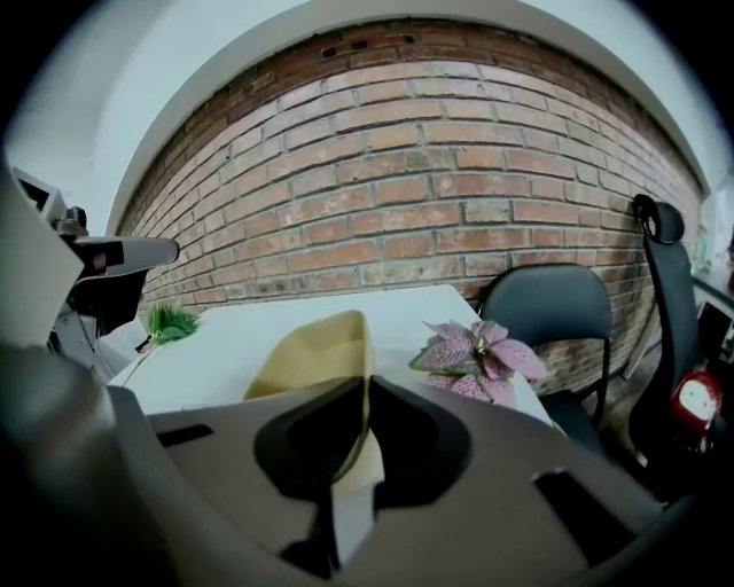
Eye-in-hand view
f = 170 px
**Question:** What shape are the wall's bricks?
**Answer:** Rectangular

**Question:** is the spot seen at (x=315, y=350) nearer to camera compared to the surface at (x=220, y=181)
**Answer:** yes

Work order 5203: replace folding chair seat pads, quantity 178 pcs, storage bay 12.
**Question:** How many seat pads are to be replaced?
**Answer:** The work order calls for 178 pcs of seat pads.

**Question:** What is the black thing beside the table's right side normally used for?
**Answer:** Sitting on

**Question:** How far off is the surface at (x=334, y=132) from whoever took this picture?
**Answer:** 28.6 centimetres

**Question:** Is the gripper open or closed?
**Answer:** Closed, pinching something yellowish

